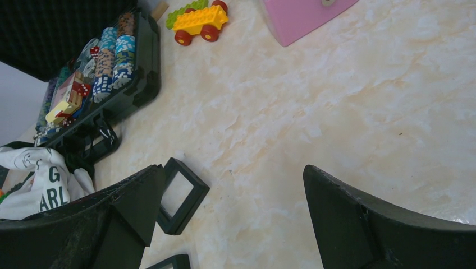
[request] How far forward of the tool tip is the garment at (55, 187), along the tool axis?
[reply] Around 9.8 cm forward.
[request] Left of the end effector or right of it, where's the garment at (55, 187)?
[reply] For the garment at (55, 187), it's left.
